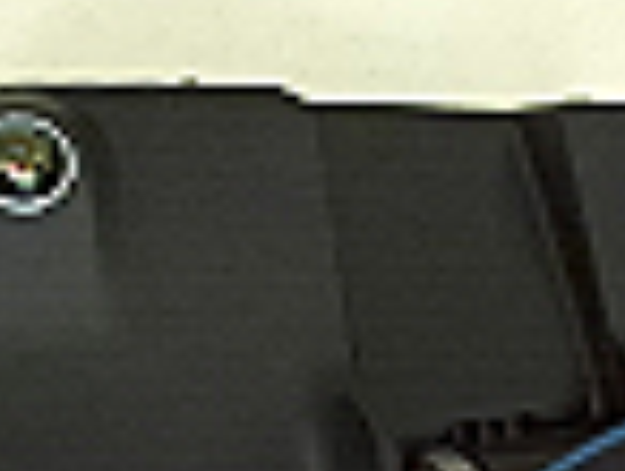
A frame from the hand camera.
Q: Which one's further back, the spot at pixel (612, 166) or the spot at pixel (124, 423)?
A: The spot at pixel (612, 166).
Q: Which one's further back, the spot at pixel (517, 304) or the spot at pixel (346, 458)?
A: The spot at pixel (517, 304).
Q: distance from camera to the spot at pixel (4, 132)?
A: About 0.447 m.
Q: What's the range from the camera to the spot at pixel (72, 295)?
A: About 0.442 m.
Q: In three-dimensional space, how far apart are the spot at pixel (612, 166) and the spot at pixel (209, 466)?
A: About 0.359 m.
